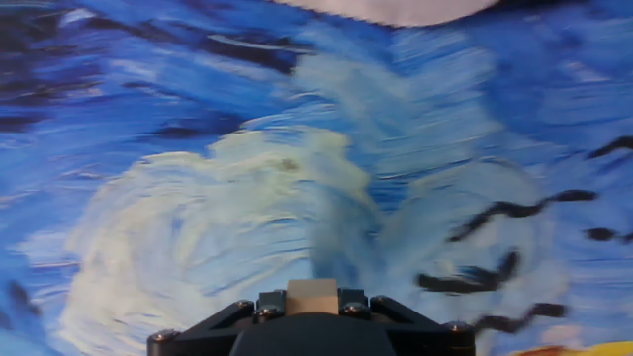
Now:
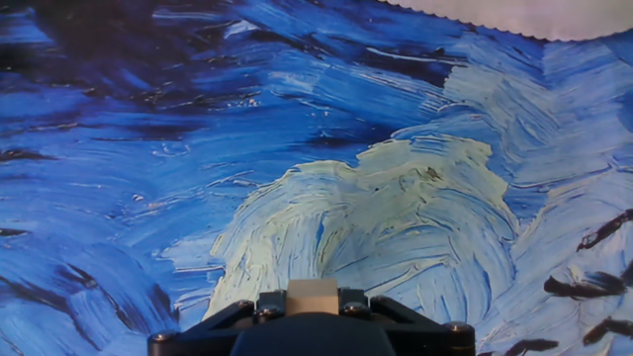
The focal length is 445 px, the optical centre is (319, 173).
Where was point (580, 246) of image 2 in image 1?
[448, 239]
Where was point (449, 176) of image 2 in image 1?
[306, 167]
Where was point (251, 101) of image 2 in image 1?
[94, 90]
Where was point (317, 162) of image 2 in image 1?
[168, 154]
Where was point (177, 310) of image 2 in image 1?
[35, 305]
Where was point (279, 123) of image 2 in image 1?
[125, 113]
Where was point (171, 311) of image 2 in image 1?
[29, 306]
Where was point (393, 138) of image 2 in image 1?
[245, 129]
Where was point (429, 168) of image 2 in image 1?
[285, 159]
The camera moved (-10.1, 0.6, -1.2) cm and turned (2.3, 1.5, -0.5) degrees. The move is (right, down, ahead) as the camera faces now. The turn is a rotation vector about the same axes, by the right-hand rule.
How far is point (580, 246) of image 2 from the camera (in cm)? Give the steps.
In image 1: (448, 239)
Lens distortion: small
With the camera's turn undone = (448, 239) rotated by (-2.3, -1.5, 0.5) degrees = (436, 258)
Disparity in x = 436 − 580 = -144 px
Pixels from centre = 436 − 319 = 117 px
Depth = (focal length × move right − pixels from centre × move ahead) ÷ disparity = (445 × (-10.1) − 117 × (-1.2)) ÷ (-144) = (-4494.5 − (-140.4)) ÷ (-144) = -4354.1 ÷ (-144) = 30.2 cm
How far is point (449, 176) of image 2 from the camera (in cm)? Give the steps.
In image 1: (306, 167)
Lens distortion: small
With the camera's turn undone = (306, 167) rotated by (-2.3, -1.5, 0.5) degrees = (294, 185)
Disparity in x = 294 − 449 = -155 px
Pixels from centre = 294 − 319 = -25 px
Depth = (focal length × move right − pixels from centre × move ahead) ÷ disparity = (445 × (-10.1) − (-25) × (-1.2)) ÷ (-155) = (-4494.5 − 30) ÷ (-155) = -4524.5 ÷ (-155) = 29.2 cm
